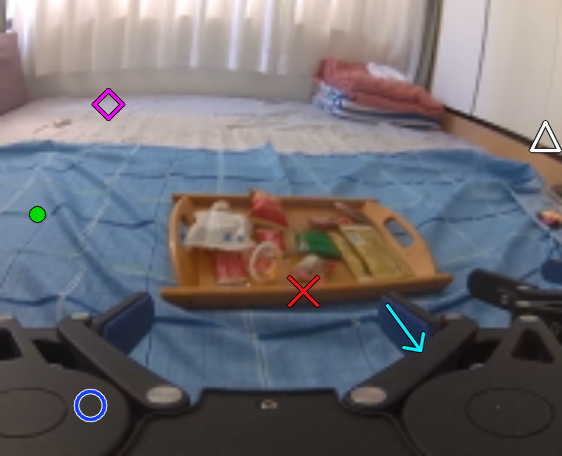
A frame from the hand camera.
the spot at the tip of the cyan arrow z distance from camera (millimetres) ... 78
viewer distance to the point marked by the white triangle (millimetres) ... 982
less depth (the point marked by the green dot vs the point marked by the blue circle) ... point marked by the blue circle
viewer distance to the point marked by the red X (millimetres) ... 381
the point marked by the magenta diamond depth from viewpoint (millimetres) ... 1278
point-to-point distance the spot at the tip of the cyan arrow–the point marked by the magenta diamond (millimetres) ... 1525
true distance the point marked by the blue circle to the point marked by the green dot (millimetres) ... 551
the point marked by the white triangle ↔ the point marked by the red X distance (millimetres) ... 1199
